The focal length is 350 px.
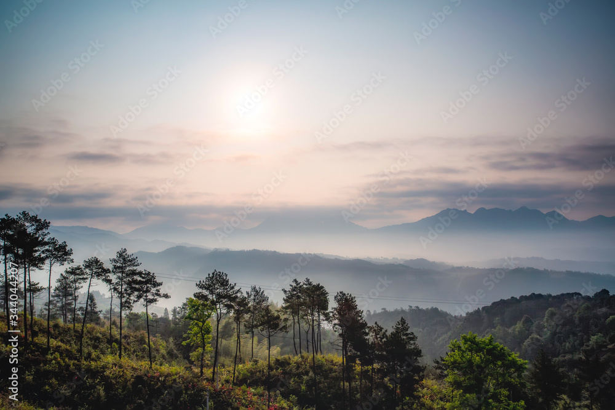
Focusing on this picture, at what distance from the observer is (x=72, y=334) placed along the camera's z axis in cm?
5441

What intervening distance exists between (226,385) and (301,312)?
18.9 meters

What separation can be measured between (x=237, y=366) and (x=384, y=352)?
1151 inches

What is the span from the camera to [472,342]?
40.8 meters

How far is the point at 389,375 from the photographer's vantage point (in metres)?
50.1

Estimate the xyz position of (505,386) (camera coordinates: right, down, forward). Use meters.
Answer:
(23.69, 21.81, 42.25)

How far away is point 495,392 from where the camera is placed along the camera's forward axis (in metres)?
39.4

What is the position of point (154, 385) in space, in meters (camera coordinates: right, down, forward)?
(-18.84, 22.12, 43.28)

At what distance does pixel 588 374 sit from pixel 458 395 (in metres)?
20.7

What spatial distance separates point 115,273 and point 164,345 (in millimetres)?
29796

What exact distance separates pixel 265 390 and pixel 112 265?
1141 inches

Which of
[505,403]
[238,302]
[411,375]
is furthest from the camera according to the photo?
[238,302]

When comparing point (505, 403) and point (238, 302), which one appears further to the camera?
point (238, 302)

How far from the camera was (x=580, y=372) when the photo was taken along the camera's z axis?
47969mm

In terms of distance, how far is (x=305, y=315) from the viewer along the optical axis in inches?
2393

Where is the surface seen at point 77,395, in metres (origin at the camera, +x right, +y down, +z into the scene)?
(-24.27, 20.09, 37.16)

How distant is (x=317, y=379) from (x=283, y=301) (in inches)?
533

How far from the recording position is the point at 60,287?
218 ft

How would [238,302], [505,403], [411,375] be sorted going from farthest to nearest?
[238,302]
[411,375]
[505,403]

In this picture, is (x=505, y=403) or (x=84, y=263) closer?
(x=505, y=403)

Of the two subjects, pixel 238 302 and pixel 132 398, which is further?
pixel 238 302

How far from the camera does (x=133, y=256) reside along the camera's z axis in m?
55.9

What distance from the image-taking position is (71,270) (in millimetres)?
53500
